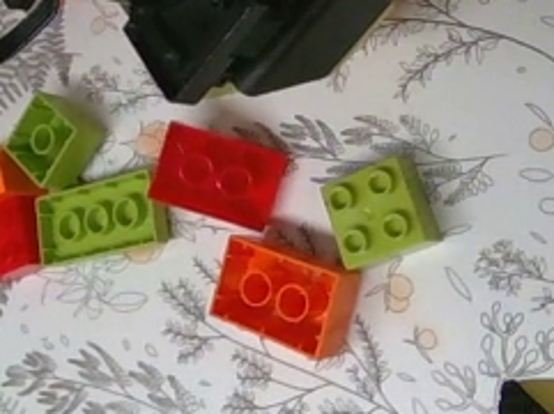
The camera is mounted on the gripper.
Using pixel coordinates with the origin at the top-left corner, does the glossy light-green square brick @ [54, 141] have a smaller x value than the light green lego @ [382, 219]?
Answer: yes
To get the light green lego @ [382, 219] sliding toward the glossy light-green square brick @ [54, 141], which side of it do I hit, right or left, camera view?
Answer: right
